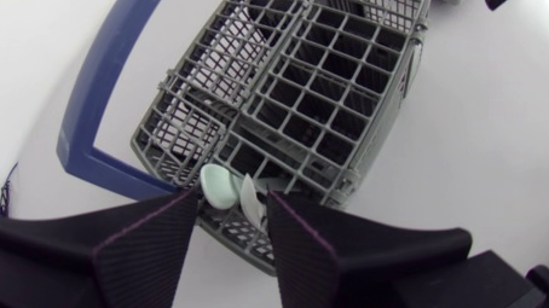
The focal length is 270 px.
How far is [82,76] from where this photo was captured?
0.250ft

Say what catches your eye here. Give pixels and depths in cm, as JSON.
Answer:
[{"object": "pale spoon", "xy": [219, 184], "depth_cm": 12.9}]

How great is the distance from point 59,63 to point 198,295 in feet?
2.02

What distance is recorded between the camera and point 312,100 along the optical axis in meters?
0.15

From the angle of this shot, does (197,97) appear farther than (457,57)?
No

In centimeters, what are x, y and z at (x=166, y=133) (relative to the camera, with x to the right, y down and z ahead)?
(-7.5, -1.3, 18.0)

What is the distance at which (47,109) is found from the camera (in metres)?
0.52

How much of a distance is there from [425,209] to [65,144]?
25.7cm

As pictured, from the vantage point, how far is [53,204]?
40.9 centimetres

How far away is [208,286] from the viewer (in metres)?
0.27

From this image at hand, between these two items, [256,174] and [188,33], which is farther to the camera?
[188,33]

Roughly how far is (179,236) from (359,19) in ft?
0.49

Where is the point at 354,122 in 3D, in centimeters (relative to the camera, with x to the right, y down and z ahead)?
(4.2, -1.6, 13.8)

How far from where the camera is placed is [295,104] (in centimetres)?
14.8

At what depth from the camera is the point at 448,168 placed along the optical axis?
215 mm

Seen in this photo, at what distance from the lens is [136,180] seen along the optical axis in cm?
11.0

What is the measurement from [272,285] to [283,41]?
216 mm

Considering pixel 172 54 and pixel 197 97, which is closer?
pixel 197 97
